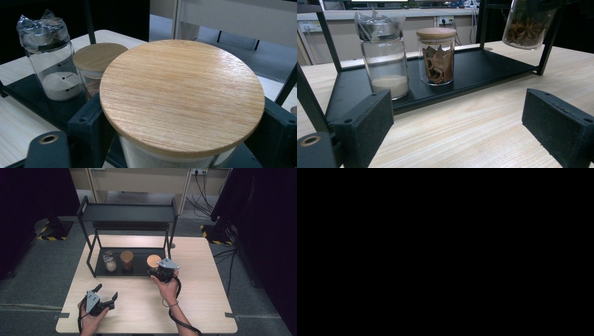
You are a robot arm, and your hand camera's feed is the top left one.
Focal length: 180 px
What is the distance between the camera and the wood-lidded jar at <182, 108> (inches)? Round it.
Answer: 2 in
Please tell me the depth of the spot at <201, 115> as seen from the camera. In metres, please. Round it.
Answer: 0.05 m
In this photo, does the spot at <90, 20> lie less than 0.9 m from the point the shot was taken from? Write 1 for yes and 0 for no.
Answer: 1
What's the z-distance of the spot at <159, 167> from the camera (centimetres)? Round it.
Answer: 6 cm
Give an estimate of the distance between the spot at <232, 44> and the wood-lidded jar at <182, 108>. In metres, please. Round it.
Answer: 2.29 m
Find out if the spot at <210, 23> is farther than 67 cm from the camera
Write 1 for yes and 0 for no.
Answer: 1
